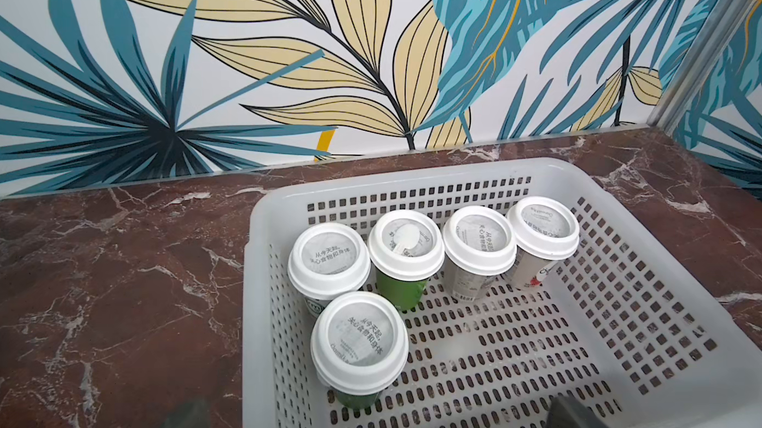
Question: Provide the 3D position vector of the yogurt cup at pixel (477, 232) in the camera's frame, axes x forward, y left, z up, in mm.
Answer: 365, -100, -26

